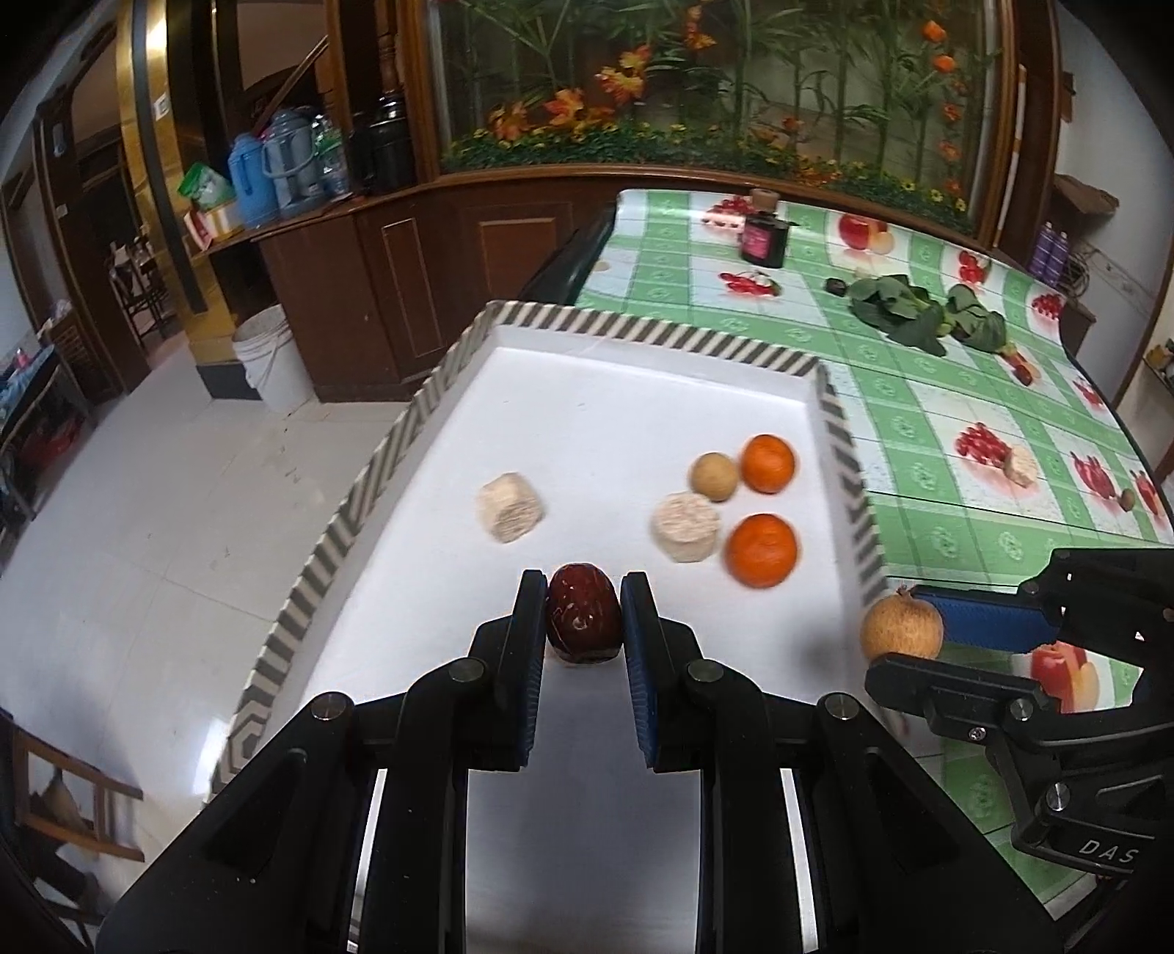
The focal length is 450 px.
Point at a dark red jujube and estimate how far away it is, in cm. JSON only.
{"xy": [582, 613], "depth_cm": 11.3}
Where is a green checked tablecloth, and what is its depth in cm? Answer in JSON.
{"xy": [954, 382], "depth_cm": 31.3}
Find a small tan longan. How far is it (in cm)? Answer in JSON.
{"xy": [714, 475], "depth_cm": 21.2}
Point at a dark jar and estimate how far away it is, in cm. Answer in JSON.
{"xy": [765, 235], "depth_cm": 43.7}
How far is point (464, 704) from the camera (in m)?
0.072
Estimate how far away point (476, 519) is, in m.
0.211
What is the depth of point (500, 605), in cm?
18.3
